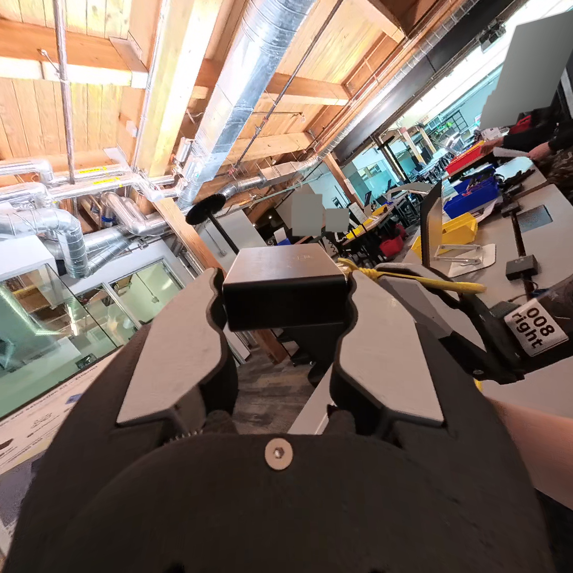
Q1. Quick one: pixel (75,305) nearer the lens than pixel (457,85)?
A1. yes

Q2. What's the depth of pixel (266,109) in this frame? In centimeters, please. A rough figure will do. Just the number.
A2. 424

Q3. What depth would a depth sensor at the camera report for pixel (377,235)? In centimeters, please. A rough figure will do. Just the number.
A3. 474

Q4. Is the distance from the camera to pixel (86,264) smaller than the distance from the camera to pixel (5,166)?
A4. no

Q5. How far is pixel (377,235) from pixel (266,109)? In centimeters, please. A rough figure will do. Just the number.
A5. 305

